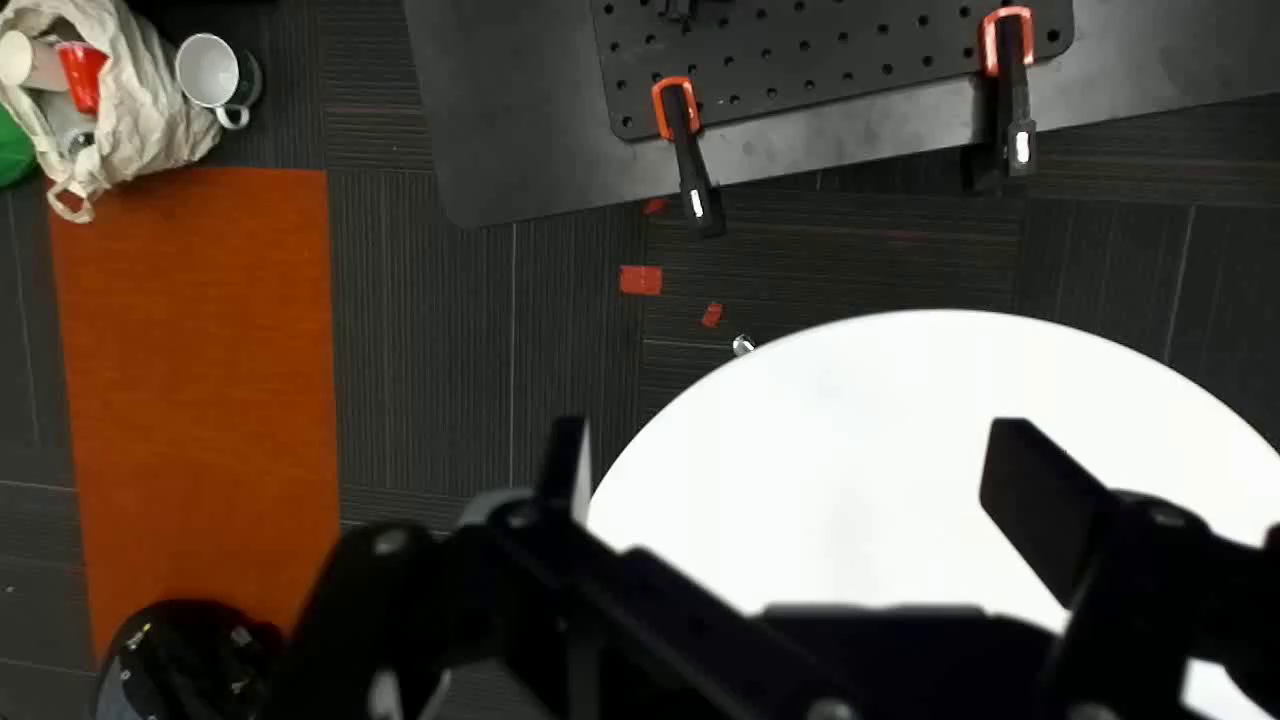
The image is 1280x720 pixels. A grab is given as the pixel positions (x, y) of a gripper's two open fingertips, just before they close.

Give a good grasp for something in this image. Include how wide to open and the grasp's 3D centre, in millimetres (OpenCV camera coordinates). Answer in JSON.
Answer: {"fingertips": [[663, 163], [713, 143]], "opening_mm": 38, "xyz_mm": [30, -146, 515]}

